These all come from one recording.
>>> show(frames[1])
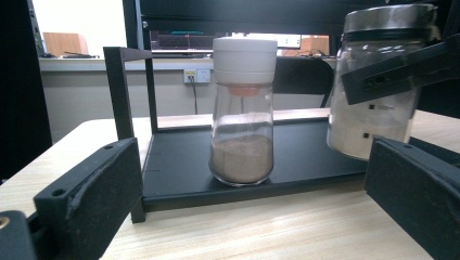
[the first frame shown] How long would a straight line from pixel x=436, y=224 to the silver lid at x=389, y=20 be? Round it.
0.17 m
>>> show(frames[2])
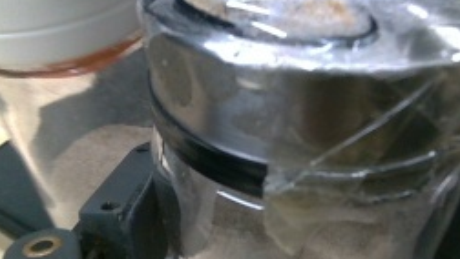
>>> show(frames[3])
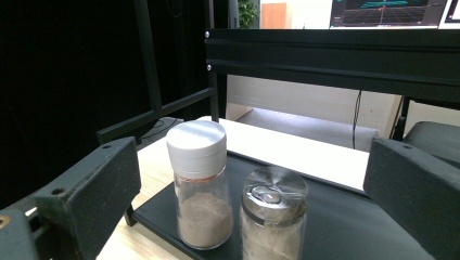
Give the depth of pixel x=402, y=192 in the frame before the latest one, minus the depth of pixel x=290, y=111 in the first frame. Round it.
-0.56 m
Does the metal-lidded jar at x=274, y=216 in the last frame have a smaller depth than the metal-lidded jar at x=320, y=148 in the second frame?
no
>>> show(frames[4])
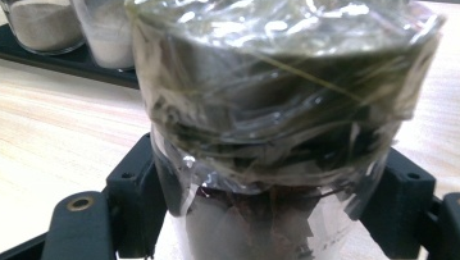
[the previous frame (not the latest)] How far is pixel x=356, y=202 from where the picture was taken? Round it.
0.34 m
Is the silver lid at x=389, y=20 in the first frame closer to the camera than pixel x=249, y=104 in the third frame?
yes
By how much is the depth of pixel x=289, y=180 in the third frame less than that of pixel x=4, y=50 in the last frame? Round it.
0.05 m
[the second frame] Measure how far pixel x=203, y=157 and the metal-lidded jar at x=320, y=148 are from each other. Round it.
0.02 m
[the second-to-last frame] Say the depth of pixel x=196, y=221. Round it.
0.26 m
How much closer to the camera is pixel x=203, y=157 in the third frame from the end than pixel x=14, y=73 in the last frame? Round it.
0.19 m
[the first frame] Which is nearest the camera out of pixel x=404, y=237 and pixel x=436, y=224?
pixel x=436, y=224
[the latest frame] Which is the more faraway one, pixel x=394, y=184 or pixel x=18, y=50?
pixel x=18, y=50
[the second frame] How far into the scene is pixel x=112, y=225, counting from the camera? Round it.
0.08 m
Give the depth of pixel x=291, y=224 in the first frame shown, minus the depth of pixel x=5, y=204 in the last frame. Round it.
0.06 m
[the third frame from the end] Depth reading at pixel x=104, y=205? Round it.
0.08 m
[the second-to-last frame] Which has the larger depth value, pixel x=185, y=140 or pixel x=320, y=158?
pixel x=320, y=158
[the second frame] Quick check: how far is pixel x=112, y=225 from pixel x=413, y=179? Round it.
0.06 m
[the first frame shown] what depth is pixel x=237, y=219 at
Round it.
0.23 m
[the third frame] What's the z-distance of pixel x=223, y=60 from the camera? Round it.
0.38 m
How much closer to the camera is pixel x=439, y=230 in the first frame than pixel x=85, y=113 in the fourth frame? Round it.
0.16 m
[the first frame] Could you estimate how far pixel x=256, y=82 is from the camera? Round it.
0.21 m
